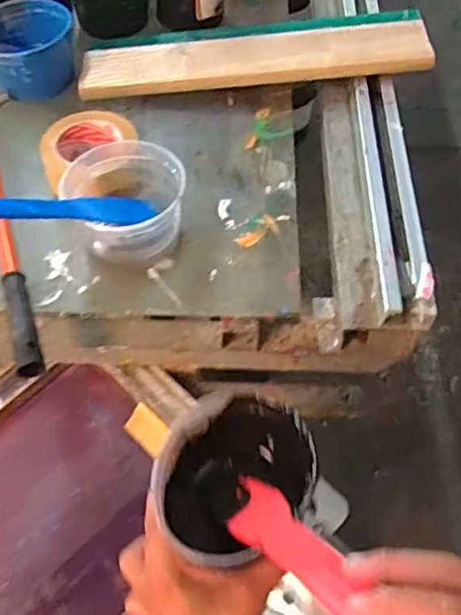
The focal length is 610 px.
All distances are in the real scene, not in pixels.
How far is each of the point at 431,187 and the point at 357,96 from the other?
44.29 inches

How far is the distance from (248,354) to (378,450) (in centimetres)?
86.9

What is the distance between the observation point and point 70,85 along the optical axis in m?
0.858

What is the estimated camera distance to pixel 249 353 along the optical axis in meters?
0.683

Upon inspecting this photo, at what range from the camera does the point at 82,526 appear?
643 millimetres

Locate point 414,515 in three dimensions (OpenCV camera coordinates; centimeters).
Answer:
(42.1, 47.8, 140.9)

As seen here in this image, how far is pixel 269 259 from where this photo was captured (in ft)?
2.240

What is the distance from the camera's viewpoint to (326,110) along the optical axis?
0.826 m

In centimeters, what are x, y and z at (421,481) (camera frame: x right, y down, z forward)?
(44.4, 40.6, 144.1)

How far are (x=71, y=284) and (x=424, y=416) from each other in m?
1.092

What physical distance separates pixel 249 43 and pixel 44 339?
18.56 inches

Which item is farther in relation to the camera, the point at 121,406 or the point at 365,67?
the point at 365,67

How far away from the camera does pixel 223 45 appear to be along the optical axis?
0.824 metres

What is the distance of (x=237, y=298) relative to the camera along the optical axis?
0.653 meters

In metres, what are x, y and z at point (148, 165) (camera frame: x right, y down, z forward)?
(-0.094, -0.161, 0.698)

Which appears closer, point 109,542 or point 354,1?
point 109,542

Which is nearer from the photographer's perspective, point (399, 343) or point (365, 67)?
point (399, 343)

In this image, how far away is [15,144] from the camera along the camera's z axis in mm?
786

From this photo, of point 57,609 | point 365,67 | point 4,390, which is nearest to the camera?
point 57,609

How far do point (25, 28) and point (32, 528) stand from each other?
64.9 centimetres

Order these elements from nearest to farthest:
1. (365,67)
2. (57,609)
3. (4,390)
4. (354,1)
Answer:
(57,609), (4,390), (365,67), (354,1)

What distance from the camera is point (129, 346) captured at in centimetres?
68.2

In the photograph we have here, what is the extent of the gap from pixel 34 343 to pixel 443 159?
1.549 meters
